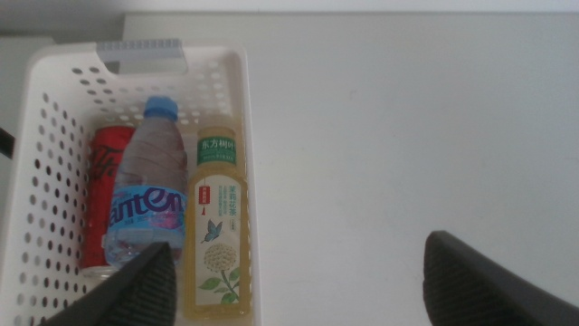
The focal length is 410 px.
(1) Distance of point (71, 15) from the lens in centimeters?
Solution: Estimated at 54.0 cm.
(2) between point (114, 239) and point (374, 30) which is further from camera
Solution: Point (374, 30) is further.
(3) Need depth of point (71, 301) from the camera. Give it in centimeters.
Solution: Its depth is about 34.6 cm.
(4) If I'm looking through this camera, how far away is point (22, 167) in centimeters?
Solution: 29.6 cm from the camera.
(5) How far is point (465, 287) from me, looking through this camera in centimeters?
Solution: It's 9.5 cm away.
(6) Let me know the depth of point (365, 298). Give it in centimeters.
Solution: The depth is 40.9 cm.
